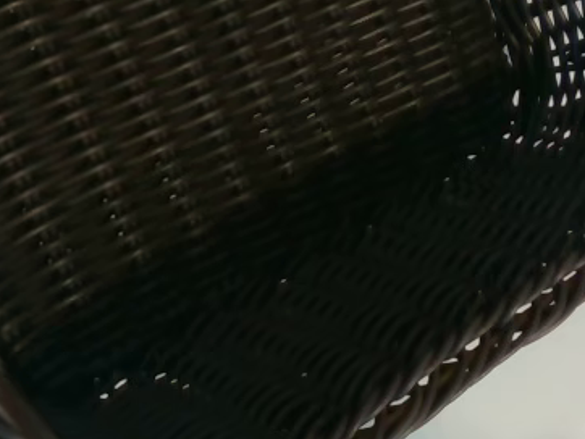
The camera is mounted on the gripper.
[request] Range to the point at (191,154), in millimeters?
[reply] ~313 mm
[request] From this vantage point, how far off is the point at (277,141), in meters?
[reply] ~0.333 m
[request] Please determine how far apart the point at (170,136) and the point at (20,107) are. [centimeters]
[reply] ~5.6 cm
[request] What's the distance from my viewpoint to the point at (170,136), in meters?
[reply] ~0.308 m
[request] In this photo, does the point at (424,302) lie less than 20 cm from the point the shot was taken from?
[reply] No
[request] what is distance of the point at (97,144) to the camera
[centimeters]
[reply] ~29.2 cm
